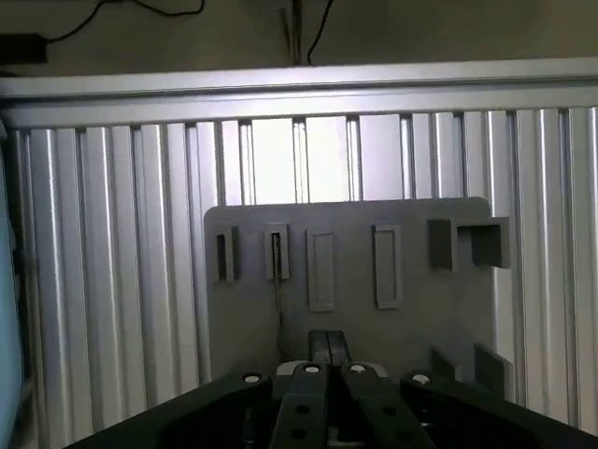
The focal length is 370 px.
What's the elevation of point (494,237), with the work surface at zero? 3.7 cm
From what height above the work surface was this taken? 27.1 cm
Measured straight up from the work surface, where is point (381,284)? 1.5 cm
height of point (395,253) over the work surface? 1.8 cm
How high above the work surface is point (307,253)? 1.6 cm
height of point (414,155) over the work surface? 0.0 cm
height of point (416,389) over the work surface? 17.4 cm
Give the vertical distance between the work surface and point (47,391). 0.0 cm
